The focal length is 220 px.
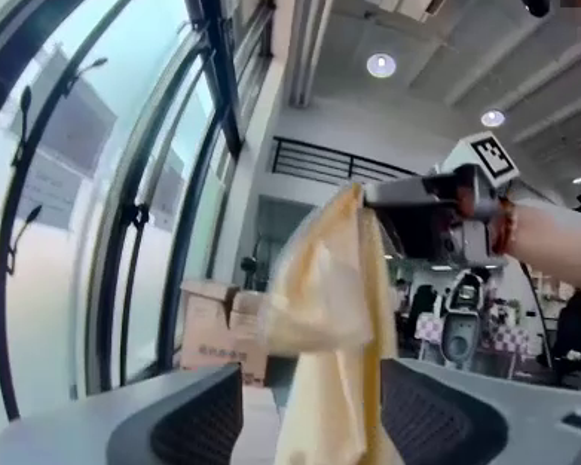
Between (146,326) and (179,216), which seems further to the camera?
(179,216)

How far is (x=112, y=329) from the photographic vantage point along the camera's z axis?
3.085 ft

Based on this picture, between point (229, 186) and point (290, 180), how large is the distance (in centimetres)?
161.9

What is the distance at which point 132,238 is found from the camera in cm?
106.5

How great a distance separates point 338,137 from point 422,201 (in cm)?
489.4

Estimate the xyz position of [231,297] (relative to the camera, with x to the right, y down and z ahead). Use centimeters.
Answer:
(-48.6, 52.0, 174.5)

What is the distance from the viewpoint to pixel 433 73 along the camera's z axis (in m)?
4.00

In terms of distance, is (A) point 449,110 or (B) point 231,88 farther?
(A) point 449,110

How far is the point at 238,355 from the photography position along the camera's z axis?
160.9cm

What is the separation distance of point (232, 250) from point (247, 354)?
1.38 m

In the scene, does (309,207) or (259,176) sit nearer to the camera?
(259,176)

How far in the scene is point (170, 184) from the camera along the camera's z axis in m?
1.47

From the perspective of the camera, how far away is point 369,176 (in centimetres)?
448.6

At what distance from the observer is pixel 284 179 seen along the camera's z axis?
4241 mm

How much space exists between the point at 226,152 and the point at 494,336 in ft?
12.01

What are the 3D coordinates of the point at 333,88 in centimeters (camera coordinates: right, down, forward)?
(94.2, -341.3, 479.3)

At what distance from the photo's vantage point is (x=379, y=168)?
452.8cm

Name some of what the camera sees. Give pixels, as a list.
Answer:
- yellow garment (330,369)
